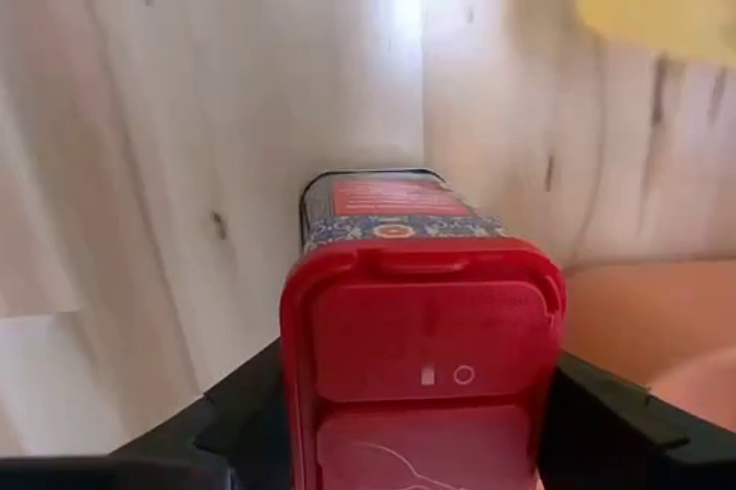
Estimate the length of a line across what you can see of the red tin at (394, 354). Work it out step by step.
Real size ≈ 4.5 cm
Edge pixels: (282, 354), (556, 354)
Size in pixels = 556 − 282 = 274 px
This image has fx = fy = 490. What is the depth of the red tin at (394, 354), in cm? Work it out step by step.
Depth = focal length × real size ÷ size in pixels = 490 × 4.5 ÷ 274 = 8.0 cm
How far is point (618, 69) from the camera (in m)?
0.17
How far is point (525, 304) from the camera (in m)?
0.08
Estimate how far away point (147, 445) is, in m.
0.06
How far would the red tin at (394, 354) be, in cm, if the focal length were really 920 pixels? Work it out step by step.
Depth = focal length × real size ÷ size in pixels = 920 × 4.5 ÷ 274 = 15.1 cm
